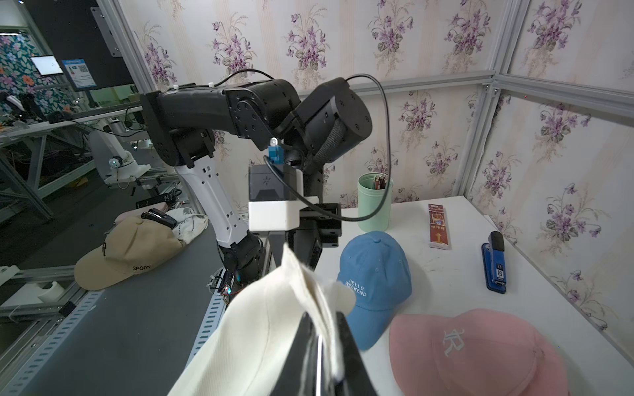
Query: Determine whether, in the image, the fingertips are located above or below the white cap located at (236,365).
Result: above
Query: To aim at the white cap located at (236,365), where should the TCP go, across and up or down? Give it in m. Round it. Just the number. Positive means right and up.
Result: (-0.05, -0.04)
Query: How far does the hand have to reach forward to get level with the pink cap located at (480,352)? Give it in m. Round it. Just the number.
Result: 0.15
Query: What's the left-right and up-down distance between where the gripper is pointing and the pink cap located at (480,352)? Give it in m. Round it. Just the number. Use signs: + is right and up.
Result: (0.25, -0.28)
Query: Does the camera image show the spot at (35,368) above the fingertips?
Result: no
